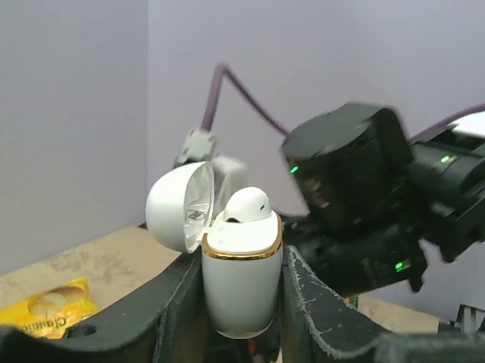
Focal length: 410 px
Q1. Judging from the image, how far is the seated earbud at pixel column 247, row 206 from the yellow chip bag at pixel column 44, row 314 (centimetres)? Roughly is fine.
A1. 54 centimetres

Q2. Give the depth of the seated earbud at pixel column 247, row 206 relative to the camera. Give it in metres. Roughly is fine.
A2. 0.13 metres

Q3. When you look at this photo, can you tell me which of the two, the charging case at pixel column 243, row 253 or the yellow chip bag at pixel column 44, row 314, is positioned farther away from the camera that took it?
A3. The yellow chip bag

